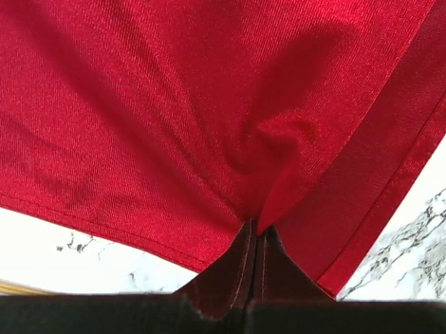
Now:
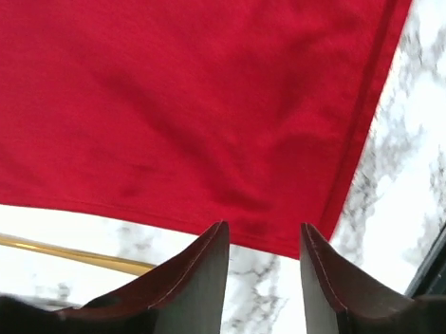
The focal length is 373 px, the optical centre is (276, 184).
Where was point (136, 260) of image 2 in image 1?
hidden
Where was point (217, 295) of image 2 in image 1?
on the gripper
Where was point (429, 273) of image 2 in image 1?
out of view
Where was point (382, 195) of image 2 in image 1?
out of view
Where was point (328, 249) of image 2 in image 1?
on the gripper
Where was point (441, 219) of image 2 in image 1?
out of view
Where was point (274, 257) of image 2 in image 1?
hidden
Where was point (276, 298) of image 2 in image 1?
out of view
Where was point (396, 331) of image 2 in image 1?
on the gripper
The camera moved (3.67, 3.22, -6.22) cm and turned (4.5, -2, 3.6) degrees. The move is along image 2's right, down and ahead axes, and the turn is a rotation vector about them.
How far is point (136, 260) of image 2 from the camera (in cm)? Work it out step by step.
In image 1: hidden, so can't triangulate
Estimated depth ≈ 24.6 cm
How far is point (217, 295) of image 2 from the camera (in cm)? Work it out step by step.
In image 1: it moves with the camera, so can't triangulate
Estimated depth ≈ 12.4 cm
